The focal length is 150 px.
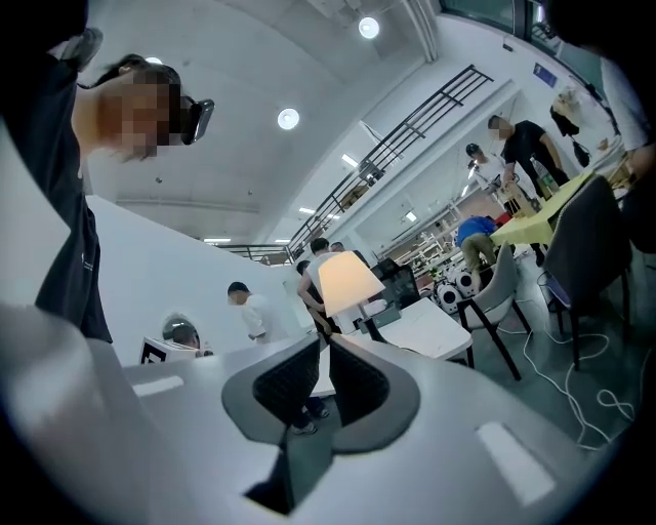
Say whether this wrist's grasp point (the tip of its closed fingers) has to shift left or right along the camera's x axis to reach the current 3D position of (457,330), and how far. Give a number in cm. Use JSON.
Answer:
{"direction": "right", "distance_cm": 34.8}

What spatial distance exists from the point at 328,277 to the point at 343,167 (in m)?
5.99

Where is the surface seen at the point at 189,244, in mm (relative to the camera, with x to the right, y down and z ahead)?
(-2020, -249, 1892)

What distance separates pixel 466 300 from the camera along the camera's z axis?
675 mm

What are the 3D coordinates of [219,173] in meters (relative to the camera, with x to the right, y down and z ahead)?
(-3.275, -2.742, 3.970)

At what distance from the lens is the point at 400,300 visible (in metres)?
1.39

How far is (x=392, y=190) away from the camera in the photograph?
292.9 centimetres

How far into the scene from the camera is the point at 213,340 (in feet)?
5.21

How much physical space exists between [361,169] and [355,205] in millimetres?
1101

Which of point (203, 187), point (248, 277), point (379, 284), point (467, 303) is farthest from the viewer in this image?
point (203, 187)

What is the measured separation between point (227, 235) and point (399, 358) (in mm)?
7711

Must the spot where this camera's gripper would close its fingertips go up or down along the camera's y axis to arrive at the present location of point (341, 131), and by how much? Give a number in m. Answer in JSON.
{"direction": "up", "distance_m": 3.878}

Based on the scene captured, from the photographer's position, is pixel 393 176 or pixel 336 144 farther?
pixel 336 144

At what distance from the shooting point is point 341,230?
3869 millimetres

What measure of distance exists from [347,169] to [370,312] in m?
5.97

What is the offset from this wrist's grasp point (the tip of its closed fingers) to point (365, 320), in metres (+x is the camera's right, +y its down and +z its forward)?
(0.138, 0.137, 0.365)

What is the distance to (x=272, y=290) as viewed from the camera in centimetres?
266.0

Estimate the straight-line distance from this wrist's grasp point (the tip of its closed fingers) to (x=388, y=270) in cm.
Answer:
155.9

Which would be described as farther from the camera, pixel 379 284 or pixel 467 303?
pixel 467 303

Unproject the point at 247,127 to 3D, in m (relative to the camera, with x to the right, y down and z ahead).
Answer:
(-2.054, -3.574, 3.152)

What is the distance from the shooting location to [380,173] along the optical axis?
329.6cm

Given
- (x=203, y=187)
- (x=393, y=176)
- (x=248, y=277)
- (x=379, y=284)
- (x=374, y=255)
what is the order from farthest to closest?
(x=203, y=187) > (x=374, y=255) > (x=393, y=176) > (x=248, y=277) > (x=379, y=284)

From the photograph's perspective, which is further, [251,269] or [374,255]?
[374,255]

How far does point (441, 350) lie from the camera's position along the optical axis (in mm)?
281

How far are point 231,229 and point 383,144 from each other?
6.40m

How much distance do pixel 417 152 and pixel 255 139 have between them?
415.4 cm

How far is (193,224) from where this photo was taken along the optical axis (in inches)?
193.08
